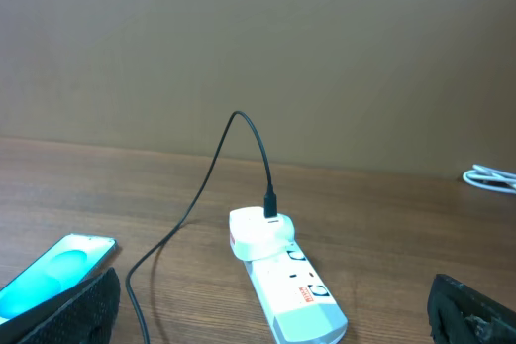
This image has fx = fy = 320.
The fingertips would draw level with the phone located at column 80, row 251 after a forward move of 220 millimetres.
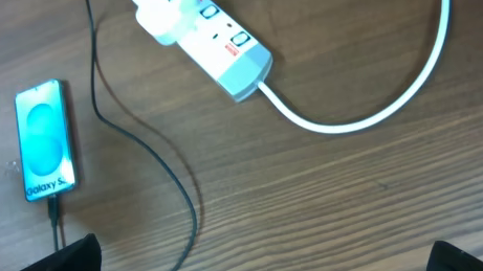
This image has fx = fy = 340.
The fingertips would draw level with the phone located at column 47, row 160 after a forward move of 283 millimetres.
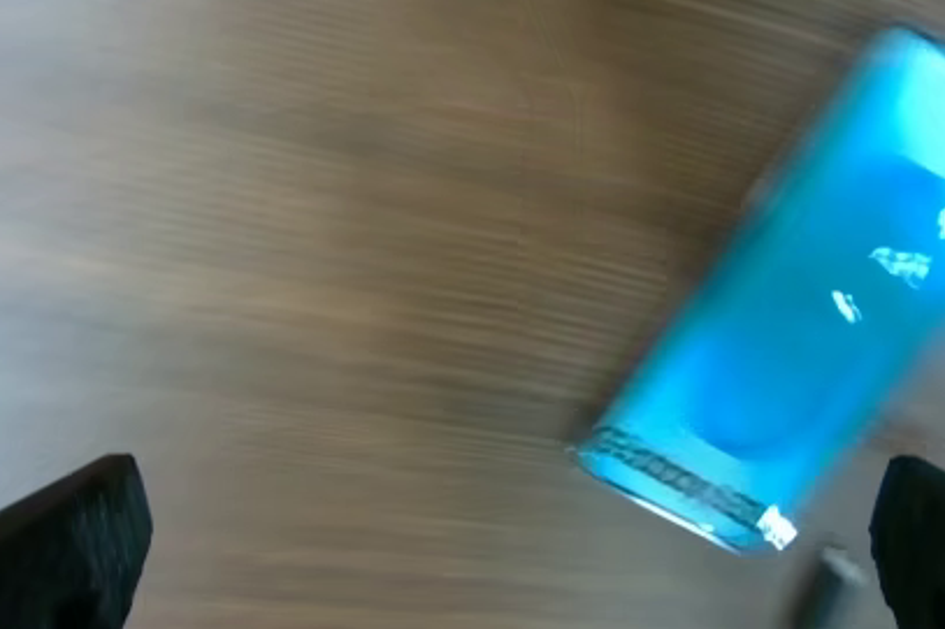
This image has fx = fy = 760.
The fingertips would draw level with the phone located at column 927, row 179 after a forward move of 116 millimetres.
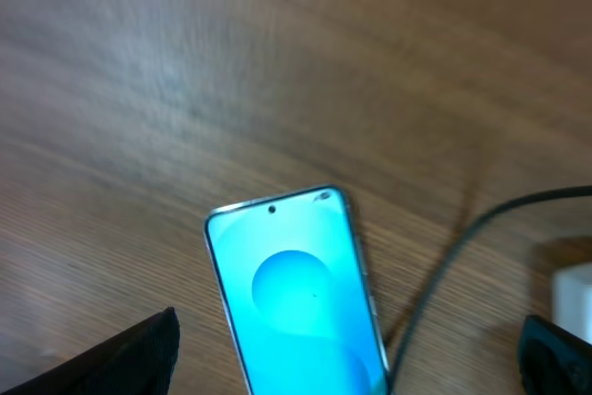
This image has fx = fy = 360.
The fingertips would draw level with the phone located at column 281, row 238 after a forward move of 78 millimetres.
